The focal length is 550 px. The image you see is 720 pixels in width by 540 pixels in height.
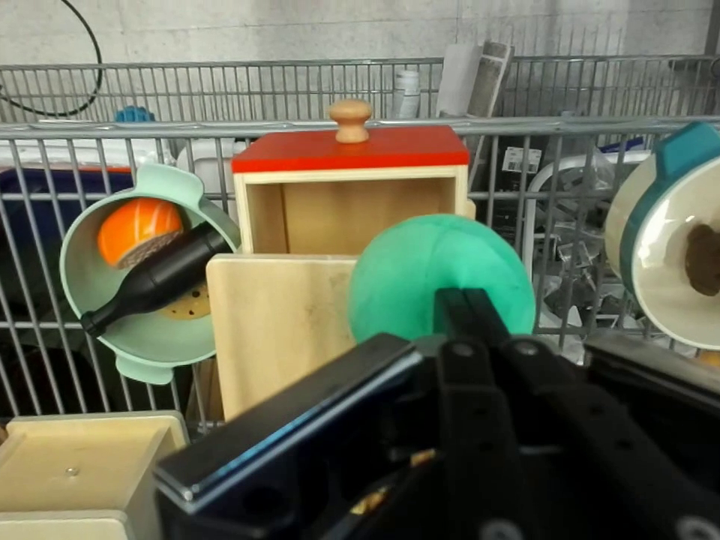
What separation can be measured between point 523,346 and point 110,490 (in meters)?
0.361

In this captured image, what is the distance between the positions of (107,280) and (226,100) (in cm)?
65.3

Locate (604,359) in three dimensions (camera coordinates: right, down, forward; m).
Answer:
(0.054, 0.020, 0.120)

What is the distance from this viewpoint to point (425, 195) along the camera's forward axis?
34.3cm

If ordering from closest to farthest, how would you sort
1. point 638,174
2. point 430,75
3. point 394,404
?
point 394,404, point 638,174, point 430,75

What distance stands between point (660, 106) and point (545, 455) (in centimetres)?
98.8

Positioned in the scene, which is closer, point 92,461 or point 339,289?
point 339,289

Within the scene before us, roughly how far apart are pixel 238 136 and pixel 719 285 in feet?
1.039

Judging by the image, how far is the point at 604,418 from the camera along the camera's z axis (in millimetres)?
95

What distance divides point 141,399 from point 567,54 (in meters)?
0.900

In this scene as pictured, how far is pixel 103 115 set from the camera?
1.036 metres

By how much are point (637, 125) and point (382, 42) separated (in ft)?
2.404

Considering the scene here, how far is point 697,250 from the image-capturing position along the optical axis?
0.351 meters

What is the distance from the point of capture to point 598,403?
0.099 m

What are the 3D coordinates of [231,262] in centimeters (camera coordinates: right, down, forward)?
(-6.3, -0.4, 27.0)

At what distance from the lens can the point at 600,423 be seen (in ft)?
0.306

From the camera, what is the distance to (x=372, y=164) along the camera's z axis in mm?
261

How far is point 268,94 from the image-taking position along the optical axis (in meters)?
0.932

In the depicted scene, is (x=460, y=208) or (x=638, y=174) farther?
(x=638, y=174)

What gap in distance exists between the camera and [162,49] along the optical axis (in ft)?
3.311

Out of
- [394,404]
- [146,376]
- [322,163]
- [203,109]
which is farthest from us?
[203,109]

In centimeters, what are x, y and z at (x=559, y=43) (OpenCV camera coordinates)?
(35.2, -40.1, 96.5)
